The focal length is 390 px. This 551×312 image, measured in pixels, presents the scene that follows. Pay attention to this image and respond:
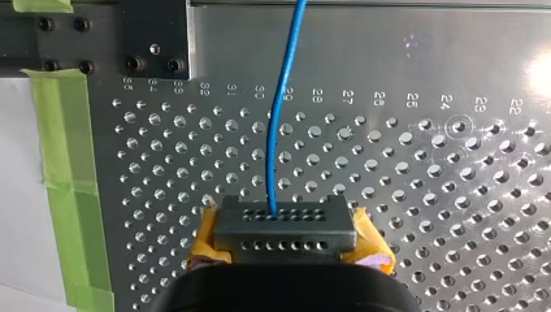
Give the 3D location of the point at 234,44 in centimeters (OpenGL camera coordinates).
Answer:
(-2.9, 8.2, -26.3)

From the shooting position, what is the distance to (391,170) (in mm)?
264

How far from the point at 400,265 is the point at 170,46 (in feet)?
0.734

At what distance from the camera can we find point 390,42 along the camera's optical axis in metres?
0.241

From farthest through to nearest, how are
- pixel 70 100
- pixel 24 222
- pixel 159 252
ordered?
pixel 24 222, pixel 159 252, pixel 70 100

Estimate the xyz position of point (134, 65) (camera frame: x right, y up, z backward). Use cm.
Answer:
(-10.0, 7.1, -27.6)

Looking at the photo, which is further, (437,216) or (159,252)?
(159,252)

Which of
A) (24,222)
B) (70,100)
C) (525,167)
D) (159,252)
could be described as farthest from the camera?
(24,222)

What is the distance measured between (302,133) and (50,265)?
268 millimetres

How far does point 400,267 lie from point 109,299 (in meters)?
0.255

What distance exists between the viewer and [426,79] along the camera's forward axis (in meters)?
0.243

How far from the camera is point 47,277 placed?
1.200 feet

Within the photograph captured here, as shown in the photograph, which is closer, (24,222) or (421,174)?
(421,174)

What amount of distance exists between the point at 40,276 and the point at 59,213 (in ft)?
0.248

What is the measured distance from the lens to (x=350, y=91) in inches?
10.04

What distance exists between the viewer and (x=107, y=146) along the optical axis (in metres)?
0.308

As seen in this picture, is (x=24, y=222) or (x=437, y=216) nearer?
(x=437, y=216)

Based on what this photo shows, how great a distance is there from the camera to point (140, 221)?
32.2 cm

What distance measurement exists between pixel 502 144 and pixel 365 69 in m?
0.097

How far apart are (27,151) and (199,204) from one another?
0.155 metres

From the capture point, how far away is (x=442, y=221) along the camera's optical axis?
0.267 meters

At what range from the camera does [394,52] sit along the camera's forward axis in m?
0.242

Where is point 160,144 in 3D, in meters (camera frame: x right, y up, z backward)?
(-0.089, 0.017, -0.298)
